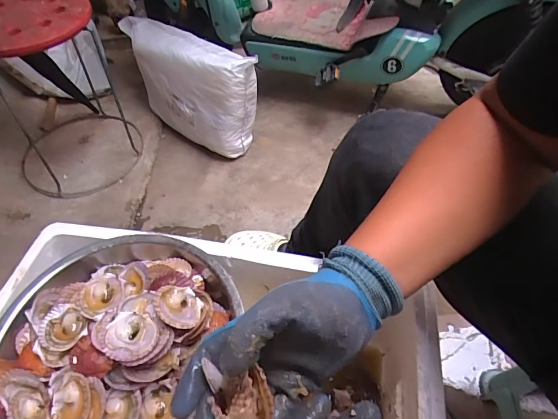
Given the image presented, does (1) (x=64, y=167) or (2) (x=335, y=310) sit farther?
(1) (x=64, y=167)

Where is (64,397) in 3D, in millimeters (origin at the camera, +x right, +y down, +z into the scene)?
(-282, 247, 496)

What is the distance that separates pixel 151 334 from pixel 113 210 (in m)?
0.666

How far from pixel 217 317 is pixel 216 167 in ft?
2.272

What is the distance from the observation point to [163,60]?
1131 millimetres

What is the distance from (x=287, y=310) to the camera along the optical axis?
28.1 cm

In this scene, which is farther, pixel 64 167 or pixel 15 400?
pixel 64 167

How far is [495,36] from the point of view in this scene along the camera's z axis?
992mm

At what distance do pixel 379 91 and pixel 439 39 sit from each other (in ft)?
0.713

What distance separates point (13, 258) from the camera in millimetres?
997

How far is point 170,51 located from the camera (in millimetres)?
1137

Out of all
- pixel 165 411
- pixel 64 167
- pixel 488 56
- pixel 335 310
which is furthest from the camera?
pixel 64 167

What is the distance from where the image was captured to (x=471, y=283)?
0.434 m

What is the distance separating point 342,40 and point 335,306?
3.263 ft

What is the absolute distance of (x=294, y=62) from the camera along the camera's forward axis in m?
1.211

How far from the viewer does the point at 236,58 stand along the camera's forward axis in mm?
1046

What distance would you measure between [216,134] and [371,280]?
0.909 m

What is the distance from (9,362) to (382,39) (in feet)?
3.486

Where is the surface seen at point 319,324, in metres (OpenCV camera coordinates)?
(0.029, 0.084, 0.291)

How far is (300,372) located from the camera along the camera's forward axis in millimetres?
322

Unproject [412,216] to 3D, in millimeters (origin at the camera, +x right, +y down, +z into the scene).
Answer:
(112, 6, 340)

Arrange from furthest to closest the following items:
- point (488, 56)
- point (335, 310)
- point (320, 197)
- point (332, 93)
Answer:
point (332, 93) → point (488, 56) → point (320, 197) → point (335, 310)

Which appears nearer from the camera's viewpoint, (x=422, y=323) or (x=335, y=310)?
(x=335, y=310)
